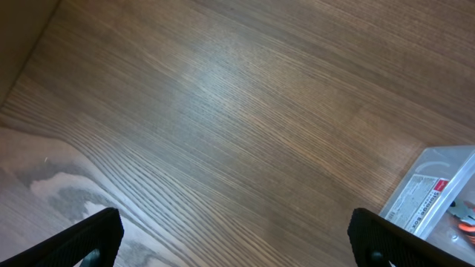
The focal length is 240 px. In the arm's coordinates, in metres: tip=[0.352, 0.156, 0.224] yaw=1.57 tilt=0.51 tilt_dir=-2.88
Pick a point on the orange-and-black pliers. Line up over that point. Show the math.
Orange-and-black pliers: at (459, 210)
Spot straight below the gripper: (261, 164)
Offset right in the picture: about 0.244 m
Offset up in the picture: about -0.052 m
Picture right, in the arm's axes = (cos(yaw), sin(yaw)) = (cos(1.57), sin(1.57)) = (0.001, 1.000)
Picture up, in the arm's axes = (-sin(yaw), cos(yaw)) = (-1.000, 0.001)
Move = offset right * picture right + offset up * picture up = 0.244 * (0.001, 1.000) + (-0.052) * (-1.000, 0.001) = (0.052, 0.244) m
Target = tip + move = (0.352, 0.156) + (0.052, 0.244) = (0.404, 0.400) m
Distance to move = sqrt(0.052^2 + 0.244^2) = 0.249 m
Lined up before moving (within 0.02 m)? 0.249 >= 0.02, so no
